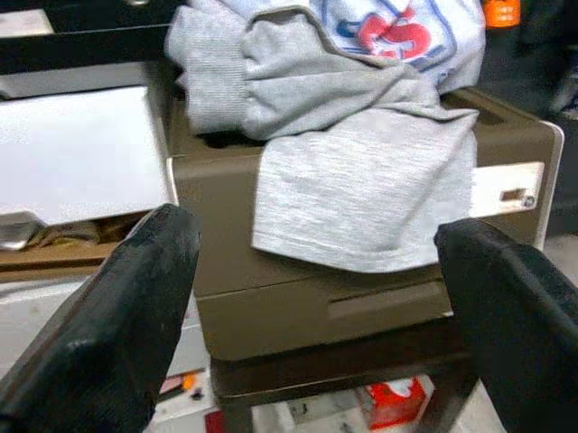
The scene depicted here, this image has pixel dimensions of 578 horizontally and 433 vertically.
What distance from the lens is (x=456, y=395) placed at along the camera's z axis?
61.4 centimetres

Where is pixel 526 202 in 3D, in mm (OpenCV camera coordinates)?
(246, -15, 378)

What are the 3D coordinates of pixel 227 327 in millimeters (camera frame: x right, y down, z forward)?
(-57, 102, 337)

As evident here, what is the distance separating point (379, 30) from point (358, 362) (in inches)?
15.40

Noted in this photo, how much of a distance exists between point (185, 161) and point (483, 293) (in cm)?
25.7

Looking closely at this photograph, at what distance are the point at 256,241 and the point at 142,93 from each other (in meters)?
0.224

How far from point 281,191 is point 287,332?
148mm

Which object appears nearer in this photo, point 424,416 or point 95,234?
point 95,234

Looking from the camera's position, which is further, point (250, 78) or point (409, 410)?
point (409, 410)

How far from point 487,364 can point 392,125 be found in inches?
10.37

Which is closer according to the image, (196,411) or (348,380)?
(348,380)

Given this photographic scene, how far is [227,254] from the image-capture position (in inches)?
12.18

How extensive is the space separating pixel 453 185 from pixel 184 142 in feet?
0.769

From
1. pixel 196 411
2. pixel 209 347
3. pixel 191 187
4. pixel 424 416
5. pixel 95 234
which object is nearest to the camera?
pixel 191 187

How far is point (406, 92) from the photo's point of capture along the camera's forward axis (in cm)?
34.4

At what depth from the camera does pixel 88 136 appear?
396mm

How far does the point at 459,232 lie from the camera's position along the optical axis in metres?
0.092

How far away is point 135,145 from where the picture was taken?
41.5cm

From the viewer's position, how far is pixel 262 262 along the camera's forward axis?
0.317 metres

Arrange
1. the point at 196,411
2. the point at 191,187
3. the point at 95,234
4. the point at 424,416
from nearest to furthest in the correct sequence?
1. the point at 191,187
2. the point at 95,234
3. the point at 424,416
4. the point at 196,411

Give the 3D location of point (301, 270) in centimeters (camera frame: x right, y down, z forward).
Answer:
(1.1, 4.8, 32.8)

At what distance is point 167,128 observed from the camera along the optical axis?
0.433 meters

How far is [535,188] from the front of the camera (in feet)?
1.231
